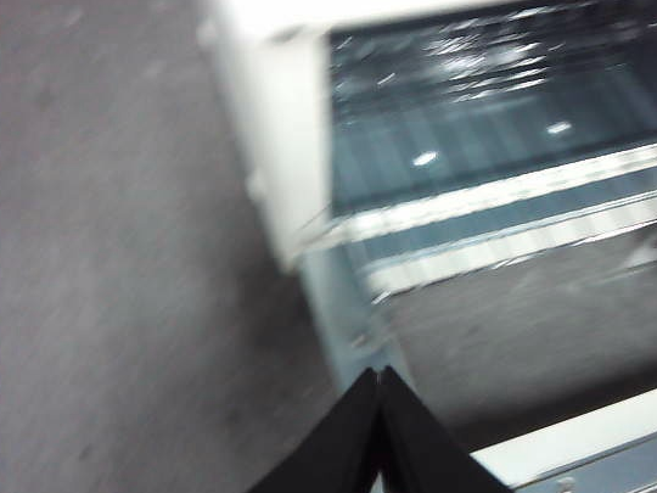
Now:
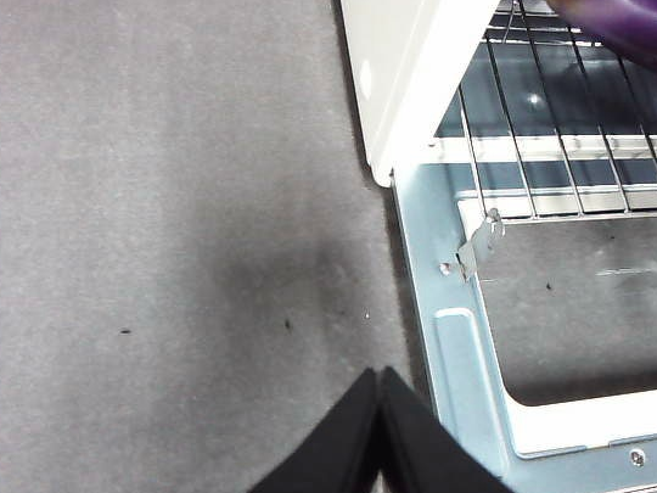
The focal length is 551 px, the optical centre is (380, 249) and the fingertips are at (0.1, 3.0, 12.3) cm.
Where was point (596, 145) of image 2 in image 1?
[501, 190]
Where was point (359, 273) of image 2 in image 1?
[293, 355]
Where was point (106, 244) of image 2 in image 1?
[58, 373]
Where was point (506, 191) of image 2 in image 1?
[414, 253]
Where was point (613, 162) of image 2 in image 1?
[522, 202]
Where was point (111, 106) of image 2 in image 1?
[45, 248]
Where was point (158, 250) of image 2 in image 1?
[105, 370]
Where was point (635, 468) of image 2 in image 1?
out of view
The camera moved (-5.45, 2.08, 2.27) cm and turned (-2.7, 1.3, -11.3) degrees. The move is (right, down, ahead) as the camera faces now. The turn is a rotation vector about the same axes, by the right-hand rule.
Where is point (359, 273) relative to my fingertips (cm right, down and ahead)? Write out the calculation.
In image 1: (293, 355)
Lens distortion: small
With the camera's turn undone = (293, 355) rotated by (2.7, -1.3, 11.3) degrees = (264, 309)
Disparity in x = 264 − 359 = -95 px
Pixels from centre = 264 − 380 = -116 px
Depth = (focal length × move right − pixels from centre × move ahead) / disparity = (551 × (-5.45) − (-116) × 2.27) / (-95) = (-3002.95 − (-263.32)) / (-95) = -2739.63 / (-95) = 28.8 cm
Right of the camera = (x − centre x) × depth / focal length = (359 − 380) × 28.8 / 551 = -1.1 cm
Down from the camera = (y − centre y) × depth / focal length = (273 − 249) × 28.8 / 551 = 1.3 cm
From the fingertips = (right, down, depth) − fingertips = (-1.1, 1.3, 28.8) − (0.1, 3.0, 12.3) = (-1.2, -1.7, 16.5) cm
Between the fingers? no
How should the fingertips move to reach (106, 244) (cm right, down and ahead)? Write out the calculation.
In image 1: (58, 373)
Lens distortion: small
With the camera's turn undone = (58, 373) rotated by (2.7, -1.3, 11.3) degrees = (28, 281)
Disparity in x = 28 − 106 = -78 px
Pixels from centre = 28 − 380 = -352 px
Depth = (focal length × move right − pixels from centre × move ahead) / disparity = (551 × (-5.45) − (-352) × 2.27) / (-78) = (-3002.95 − (-799.04)) / (-78) = -2203.91 / (-78) = 28.3 cm
Right of the camera = (x − centre x) × depth / focal length = (106 − 380) × 28.3 / 551 = -14.1 cm
Down from the camera = (y − centre y) × depth / focal length = (244 − 249) × 28.3 / 551 = -0.3 cm
From the fingertips = (right, down, depth) − fingertips = (-14.1, -0.3, 28.3) − (0.1, 3.0, 12.3) = (-14.2, -3.3, 16.0) cm
Between the fingers? no
